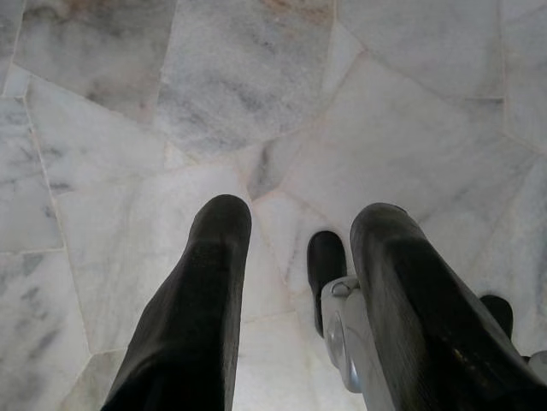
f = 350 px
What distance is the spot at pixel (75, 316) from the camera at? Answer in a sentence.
The camera is separated from the spot at pixel (75, 316) by 676 millimeters.

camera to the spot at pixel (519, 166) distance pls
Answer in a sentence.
The spot at pixel (519, 166) appears at a camera distance of 624 millimeters.

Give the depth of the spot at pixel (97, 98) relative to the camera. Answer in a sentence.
The spot at pixel (97, 98) sits 679 millimeters from the camera.

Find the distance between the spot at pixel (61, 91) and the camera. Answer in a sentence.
Along the camera's viewing axis, the spot at pixel (61, 91) is 686 millimeters out.

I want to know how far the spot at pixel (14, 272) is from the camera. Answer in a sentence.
In camera coordinates, the spot at pixel (14, 272) has a depth of 692 millimeters.

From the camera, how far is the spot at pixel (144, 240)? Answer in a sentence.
The distance from the camera to the spot at pixel (144, 240) is 671 millimeters.

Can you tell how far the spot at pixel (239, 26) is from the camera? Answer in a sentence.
The distance from the camera to the spot at pixel (239, 26) is 662 millimeters.

